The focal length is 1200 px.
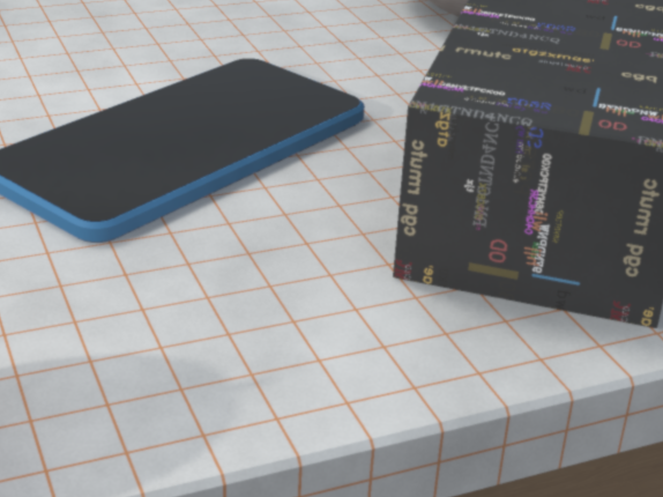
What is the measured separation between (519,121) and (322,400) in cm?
10.2

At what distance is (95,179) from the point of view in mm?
431

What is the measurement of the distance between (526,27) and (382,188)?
0.080m

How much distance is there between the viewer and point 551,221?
0.372m

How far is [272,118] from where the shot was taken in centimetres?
48.2

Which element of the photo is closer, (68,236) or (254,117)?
(68,236)

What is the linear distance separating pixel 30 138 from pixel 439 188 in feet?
0.560

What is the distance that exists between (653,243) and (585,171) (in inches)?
1.23

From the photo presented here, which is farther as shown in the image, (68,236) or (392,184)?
(392,184)

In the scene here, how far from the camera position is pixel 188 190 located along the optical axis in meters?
0.431

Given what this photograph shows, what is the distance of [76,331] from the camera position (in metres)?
0.365

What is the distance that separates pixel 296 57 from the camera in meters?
0.560

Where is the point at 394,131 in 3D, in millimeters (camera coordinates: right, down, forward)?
(26, -49, 497)

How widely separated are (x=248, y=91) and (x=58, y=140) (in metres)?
0.088

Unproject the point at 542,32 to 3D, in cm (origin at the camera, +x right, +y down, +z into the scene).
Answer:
(7.5, -7.6, 42.4)

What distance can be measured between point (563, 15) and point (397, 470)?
193 millimetres

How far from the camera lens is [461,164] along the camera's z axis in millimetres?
371

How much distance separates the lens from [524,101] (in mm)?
372

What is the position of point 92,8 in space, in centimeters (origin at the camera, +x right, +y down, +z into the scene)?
(-12.0, -12.1, 60.2)

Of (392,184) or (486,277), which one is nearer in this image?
(486,277)

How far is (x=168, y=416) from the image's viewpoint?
333 millimetres
